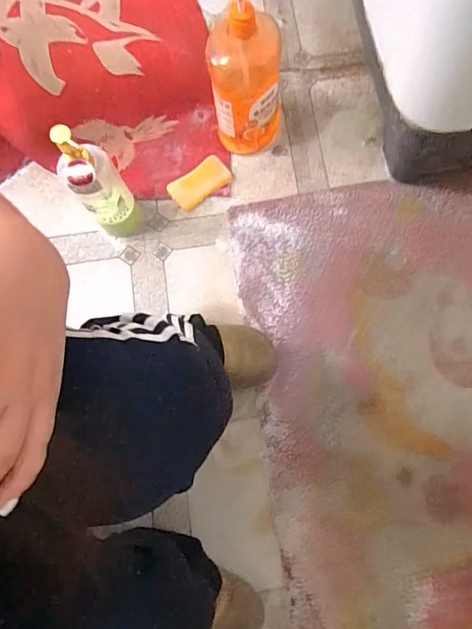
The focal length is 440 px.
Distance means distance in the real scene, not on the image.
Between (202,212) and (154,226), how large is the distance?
8.7 cm

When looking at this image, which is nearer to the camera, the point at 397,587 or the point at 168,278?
the point at 397,587

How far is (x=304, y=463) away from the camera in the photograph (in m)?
0.650

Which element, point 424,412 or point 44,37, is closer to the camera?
point 424,412

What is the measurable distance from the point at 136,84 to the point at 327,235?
0.419 metres

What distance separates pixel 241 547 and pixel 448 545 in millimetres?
307

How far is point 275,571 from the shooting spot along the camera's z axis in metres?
0.609

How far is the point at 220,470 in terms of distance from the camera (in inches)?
25.55

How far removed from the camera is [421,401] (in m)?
0.658

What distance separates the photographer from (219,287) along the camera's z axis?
751mm

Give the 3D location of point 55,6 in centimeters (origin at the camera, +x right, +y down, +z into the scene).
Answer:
(-27.2, -47.9, 77.5)

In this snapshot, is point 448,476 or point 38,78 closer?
point 448,476

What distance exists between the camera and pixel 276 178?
80.6cm

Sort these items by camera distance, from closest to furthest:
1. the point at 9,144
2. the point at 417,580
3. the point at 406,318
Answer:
the point at 417,580
the point at 406,318
the point at 9,144

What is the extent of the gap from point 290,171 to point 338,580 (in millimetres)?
681

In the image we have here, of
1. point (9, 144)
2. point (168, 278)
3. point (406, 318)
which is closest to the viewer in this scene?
point (406, 318)

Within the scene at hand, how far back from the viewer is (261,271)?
750 millimetres

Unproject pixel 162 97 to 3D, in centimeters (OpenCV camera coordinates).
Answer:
(-12.0, -38.0, 83.3)

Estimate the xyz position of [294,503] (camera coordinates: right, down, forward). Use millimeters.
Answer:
(92, 290, 634)

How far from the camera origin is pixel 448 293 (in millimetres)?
703

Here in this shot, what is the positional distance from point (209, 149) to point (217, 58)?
0.182 m

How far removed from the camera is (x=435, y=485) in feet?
2.013

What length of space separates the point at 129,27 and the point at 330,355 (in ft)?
2.216
